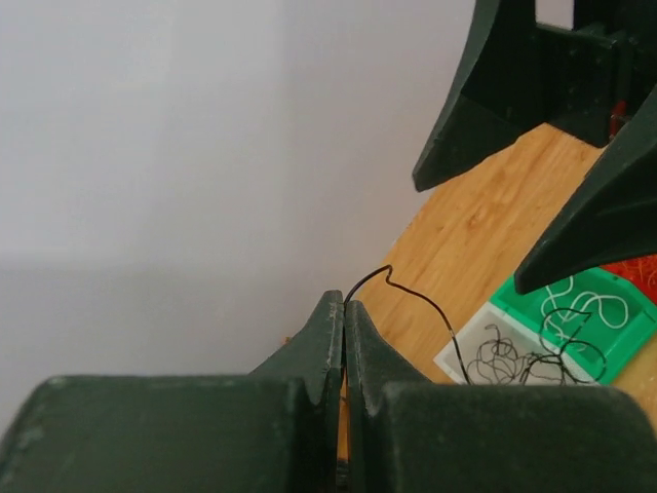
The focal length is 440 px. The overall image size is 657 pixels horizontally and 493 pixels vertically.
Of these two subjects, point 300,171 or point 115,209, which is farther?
point 300,171

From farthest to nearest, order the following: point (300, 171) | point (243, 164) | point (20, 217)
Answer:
point (300, 171), point (243, 164), point (20, 217)

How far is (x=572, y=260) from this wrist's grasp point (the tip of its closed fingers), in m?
0.083

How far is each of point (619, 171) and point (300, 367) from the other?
0.116m

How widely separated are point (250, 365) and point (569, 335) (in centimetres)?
55.7

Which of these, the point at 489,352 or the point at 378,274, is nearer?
the point at 489,352

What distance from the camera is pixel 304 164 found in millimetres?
817

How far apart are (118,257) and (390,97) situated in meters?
0.578

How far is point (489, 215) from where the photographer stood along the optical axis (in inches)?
33.67

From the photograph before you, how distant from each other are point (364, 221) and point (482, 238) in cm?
23.8

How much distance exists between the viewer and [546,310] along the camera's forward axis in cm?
65.3

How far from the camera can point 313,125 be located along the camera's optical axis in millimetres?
808

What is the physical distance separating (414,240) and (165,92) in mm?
549

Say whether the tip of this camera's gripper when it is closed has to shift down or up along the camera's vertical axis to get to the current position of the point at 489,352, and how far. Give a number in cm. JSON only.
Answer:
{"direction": "down", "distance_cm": 14.4}

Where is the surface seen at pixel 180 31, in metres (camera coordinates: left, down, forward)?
(0.217, -0.315, 0.658)

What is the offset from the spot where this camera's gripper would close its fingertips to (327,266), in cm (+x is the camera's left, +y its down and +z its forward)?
(0.6, 2.1, 74.7)

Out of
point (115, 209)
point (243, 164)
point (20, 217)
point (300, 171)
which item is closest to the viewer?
point (20, 217)

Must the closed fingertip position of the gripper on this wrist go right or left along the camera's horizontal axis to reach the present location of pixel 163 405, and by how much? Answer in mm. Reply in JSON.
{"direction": "left", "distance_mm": 18}

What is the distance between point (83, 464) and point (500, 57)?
213 millimetres

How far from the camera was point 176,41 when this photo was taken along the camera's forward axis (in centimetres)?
65.9

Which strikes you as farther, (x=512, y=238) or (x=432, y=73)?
(x=432, y=73)

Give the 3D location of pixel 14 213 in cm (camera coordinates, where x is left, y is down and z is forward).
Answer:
(42.0, -4.4, 60.6)

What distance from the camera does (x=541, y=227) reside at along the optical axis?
0.762 meters

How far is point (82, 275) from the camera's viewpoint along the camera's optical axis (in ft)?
2.184

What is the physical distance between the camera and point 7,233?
23.87 inches

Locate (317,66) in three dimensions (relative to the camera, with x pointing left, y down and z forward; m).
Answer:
(0.018, -0.318, 0.785)

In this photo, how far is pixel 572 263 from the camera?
15.4cm
